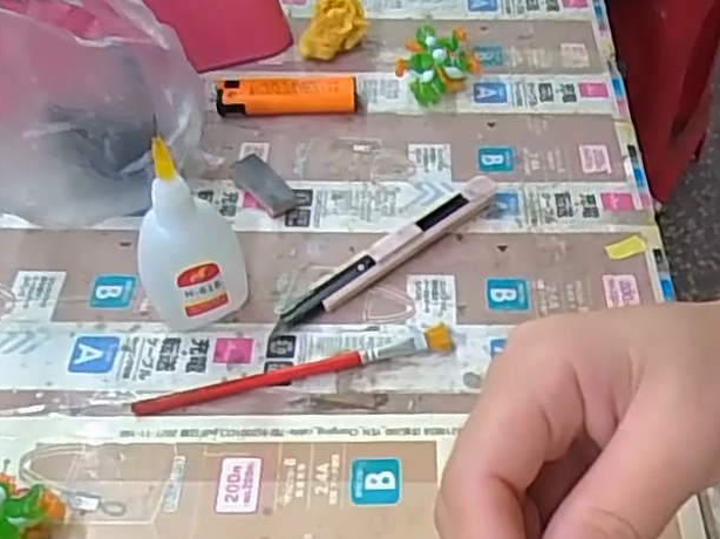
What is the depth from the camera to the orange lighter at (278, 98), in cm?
46.3
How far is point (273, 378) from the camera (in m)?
0.355
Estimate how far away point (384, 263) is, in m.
0.390
